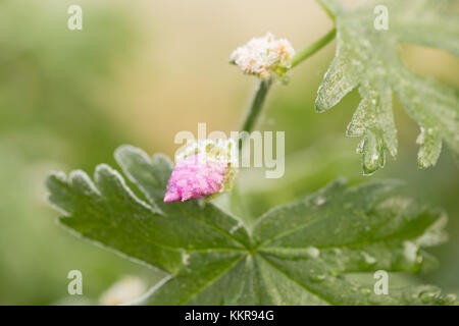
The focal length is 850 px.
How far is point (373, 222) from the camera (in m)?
0.107
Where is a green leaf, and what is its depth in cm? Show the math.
Position in the image: (258, 253)
Opposite edges: (50, 201), (432, 262)
Apparent size = sqrt((432 - 50)^2 + (262 - 201)^2) = 387 px
Actual size ≈ 4.8 cm
Depth = focal length * actual size / apparent size = 850 * 4.8 / 387 = 10.5 cm
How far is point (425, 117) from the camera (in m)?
0.105
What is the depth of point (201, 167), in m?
0.099
